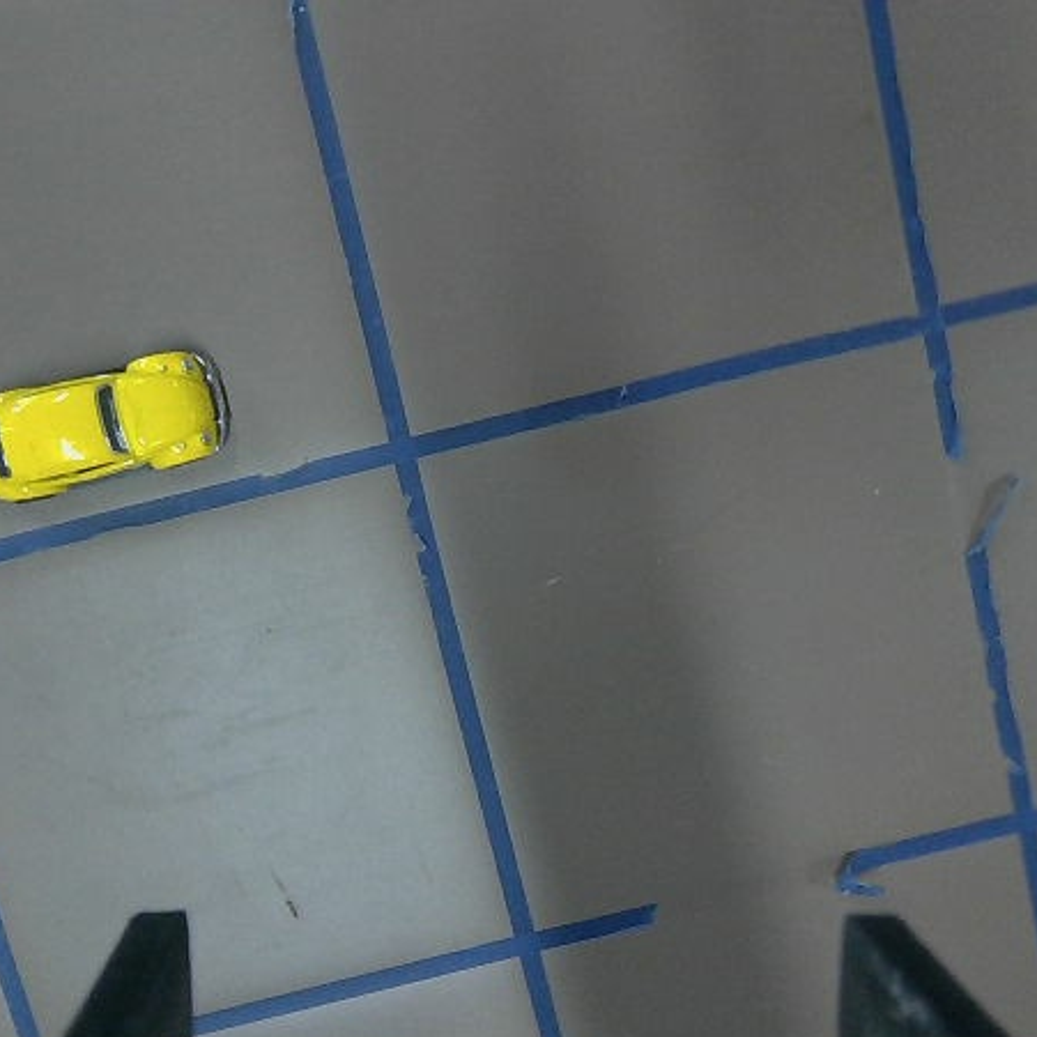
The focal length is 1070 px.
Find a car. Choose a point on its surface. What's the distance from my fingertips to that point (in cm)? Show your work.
Where the fingertips would meet: pixel (507, 938), depth: about 16.0 cm
Car: pixel (155, 412), depth: about 44.4 cm
Ahead = object depth - fingertip depth = 44.4 - 16.0 = 28.4 cm
Right of the fingertips: about -12.5 cm
Down from the fingertips: about -11.7 cm
Distance = sqrt(ahead^2 + right^2 + down^2) = sqrt(28.4^2 + (-12.5)^2 + (-11.7)^2) = 33.2 cm
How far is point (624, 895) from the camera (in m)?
0.50
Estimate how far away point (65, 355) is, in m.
0.47
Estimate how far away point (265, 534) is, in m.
0.48
